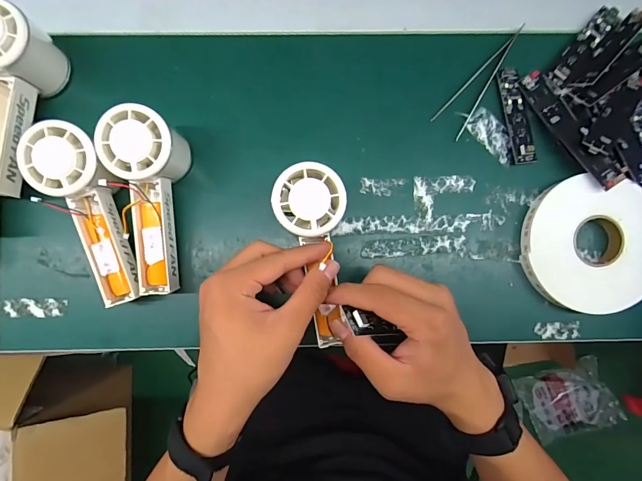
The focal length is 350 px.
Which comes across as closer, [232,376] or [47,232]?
[232,376]

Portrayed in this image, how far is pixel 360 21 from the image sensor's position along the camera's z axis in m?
0.35

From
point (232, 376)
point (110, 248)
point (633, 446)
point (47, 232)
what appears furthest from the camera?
point (633, 446)

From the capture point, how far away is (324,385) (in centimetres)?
48.4

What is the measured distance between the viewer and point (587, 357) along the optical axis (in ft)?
3.46

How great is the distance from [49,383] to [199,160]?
756mm

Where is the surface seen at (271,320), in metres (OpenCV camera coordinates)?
(-0.034, 0.056, 0.241)

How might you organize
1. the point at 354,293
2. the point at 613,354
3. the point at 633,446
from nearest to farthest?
the point at 354,293, the point at 613,354, the point at 633,446

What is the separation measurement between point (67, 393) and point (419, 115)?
92.8cm

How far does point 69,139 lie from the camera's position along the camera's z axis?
0.894 ft

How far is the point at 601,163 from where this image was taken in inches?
12.71

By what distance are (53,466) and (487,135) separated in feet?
2.94

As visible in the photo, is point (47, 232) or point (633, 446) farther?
point (633, 446)

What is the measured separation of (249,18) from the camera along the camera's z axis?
345mm

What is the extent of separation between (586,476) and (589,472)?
4.1cm

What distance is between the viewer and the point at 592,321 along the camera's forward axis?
327 mm

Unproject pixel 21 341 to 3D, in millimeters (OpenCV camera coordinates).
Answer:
(-278, 95, 322)

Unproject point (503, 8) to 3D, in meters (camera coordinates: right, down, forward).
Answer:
(0.172, -0.219, 0.343)

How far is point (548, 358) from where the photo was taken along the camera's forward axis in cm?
86.9

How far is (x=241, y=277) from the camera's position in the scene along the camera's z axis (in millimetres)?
245

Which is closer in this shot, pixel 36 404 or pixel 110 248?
pixel 110 248

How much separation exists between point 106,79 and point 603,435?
188.5cm

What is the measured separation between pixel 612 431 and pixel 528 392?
21.75 inches
